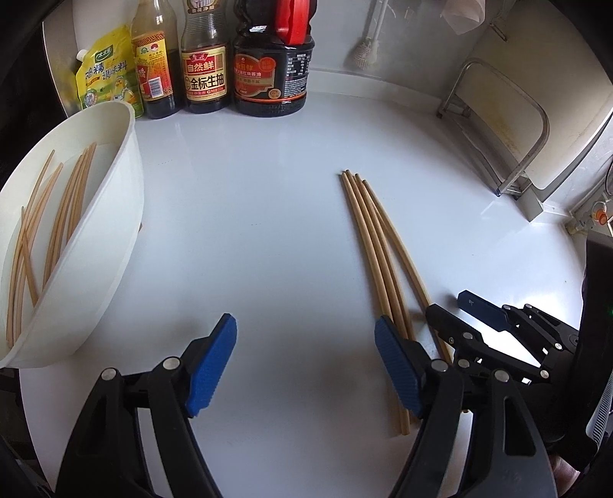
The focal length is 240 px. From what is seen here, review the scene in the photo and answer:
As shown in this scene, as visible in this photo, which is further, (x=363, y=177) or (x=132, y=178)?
(x=363, y=177)

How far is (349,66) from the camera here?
0.29 metres

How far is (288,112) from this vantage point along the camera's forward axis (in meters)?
0.27

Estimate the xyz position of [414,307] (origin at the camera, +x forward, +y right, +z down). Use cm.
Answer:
(17.4, 8.8, 4.1)

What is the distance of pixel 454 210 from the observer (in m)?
0.23

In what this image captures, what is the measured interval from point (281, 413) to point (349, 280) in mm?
109

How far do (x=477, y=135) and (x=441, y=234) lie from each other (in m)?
0.31

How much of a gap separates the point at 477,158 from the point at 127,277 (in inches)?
20.63

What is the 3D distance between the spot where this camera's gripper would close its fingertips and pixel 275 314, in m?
0.04

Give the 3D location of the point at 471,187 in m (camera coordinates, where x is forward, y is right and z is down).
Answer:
(0.267, 0.239, -0.100)

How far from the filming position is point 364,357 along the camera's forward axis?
151 mm

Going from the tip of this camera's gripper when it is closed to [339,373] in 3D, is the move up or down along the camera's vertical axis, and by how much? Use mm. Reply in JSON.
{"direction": "down", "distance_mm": 45}

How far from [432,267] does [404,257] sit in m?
0.03

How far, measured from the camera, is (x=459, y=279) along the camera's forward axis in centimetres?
19.2

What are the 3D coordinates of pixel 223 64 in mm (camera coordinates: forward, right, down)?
(207, -104, -241)

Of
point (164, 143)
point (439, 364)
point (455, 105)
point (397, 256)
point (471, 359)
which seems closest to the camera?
point (439, 364)

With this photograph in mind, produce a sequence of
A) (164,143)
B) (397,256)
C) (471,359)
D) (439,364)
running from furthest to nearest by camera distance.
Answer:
(164,143) > (397,256) > (471,359) > (439,364)

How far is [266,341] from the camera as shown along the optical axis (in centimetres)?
14.9

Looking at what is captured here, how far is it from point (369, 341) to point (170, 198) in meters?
0.21

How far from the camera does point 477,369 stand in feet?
0.29

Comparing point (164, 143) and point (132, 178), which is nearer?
point (132, 178)

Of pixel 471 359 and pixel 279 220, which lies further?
pixel 279 220

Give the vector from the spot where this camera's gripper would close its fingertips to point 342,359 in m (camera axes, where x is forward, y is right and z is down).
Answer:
(0.019, 0.025, 0.036)

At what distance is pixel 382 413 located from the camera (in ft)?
0.44

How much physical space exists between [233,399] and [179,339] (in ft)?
0.18

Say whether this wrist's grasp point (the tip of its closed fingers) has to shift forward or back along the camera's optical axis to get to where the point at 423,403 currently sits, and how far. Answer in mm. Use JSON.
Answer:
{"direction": "back", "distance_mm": 70}

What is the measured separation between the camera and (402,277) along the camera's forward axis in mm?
185
